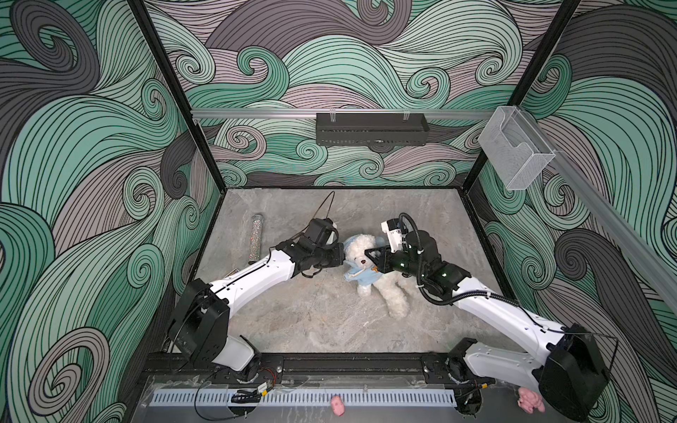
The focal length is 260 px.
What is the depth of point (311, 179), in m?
1.235
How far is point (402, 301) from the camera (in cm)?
81.5
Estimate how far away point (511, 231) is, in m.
0.975
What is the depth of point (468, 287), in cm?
54.1
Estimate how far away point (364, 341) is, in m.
0.804
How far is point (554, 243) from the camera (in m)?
0.791
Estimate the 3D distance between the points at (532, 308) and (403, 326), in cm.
45.2
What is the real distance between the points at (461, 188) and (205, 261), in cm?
119.2
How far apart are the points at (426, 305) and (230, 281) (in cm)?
67.2
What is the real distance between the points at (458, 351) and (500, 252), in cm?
55.3
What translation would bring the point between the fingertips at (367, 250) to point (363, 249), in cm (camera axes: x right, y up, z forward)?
-1.3, 0.7, -1.3
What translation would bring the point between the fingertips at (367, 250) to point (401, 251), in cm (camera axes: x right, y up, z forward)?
8.1, 1.3, -9.1
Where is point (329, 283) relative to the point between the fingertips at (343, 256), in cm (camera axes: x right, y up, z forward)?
-4.6, -11.3, 8.6
